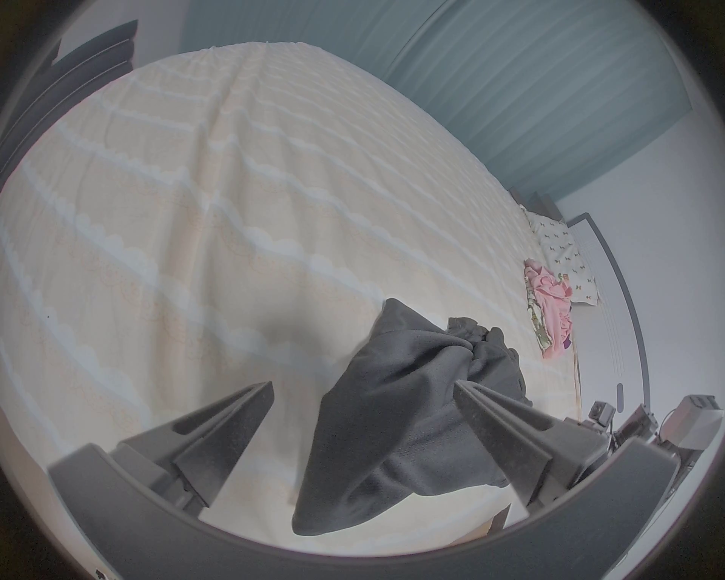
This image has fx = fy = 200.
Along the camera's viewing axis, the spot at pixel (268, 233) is 0.148 metres out.
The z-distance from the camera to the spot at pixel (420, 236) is 0.258 metres.
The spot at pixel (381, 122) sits 0.364 metres from the camera.
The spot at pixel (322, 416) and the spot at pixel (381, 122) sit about 0.534 metres from each other.
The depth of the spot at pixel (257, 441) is 0.095 metres.
